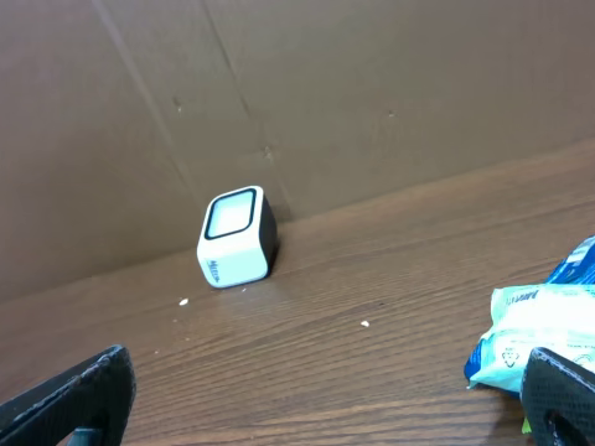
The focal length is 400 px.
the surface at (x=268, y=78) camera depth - 574 millimeters
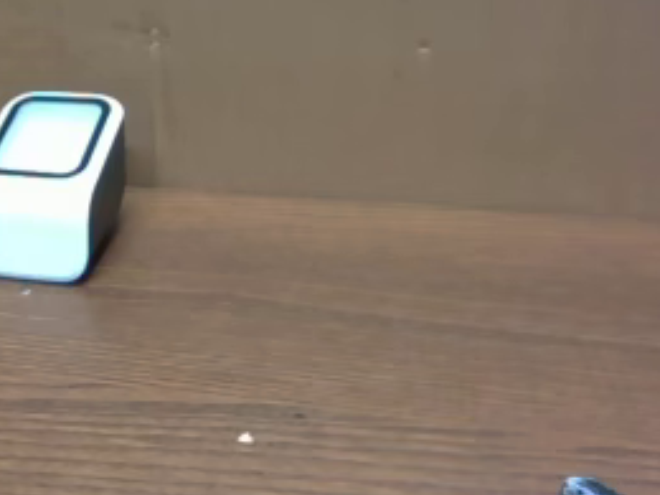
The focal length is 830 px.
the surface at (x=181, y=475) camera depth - 362 millimeters
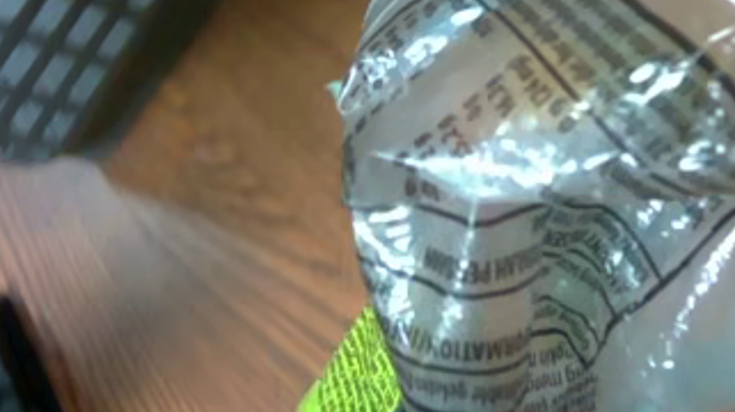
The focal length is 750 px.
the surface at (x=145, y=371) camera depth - 490 millimeters
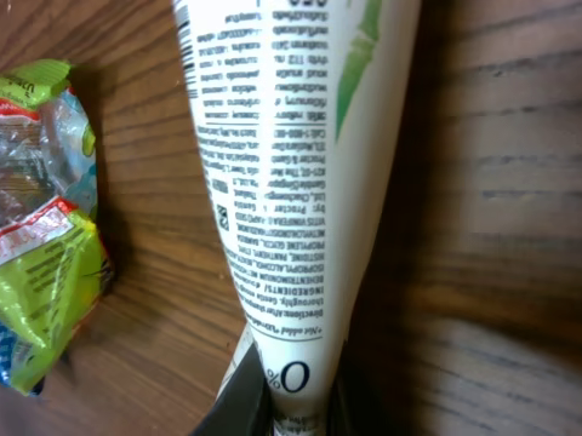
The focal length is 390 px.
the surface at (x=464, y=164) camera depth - 91 millimeters
